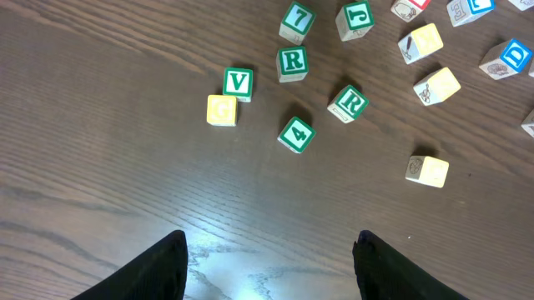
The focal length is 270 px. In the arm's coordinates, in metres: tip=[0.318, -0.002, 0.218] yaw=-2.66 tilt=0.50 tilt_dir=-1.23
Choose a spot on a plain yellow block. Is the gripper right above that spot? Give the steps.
Plain yellow block: at (221, 117)
Going straight down, the gripper lands at: (253, 185)
Gap right in the image ≈ -0.035 m
Gap up in the image ≈ 0.076 m
Image right, in the arm's axes = (cos(yaw), sin(yaw)) = (cos(-2.66), sin(-2.66)) = (-0.886, -0.463)
Image up, in the arm's axes = (-sin(yaw), cos(yaw)) = (0.463, -0.886)
Move = gap right * image right + gap up * image up = -0.035 * (-0.886, -0.463) + 0.076 * (0.463, -0.886) = (0.066, -0.051) m
Goal = tip + move = (0.318, -0.002) + (0.066, -0.051) = (0.384, -0.053) m
Distance to move = sqrt(0.066^2 + (-0.051)^2) = 0.083 m
Lined up (within 0.02 m)? 0.083 >= 0.02, so no
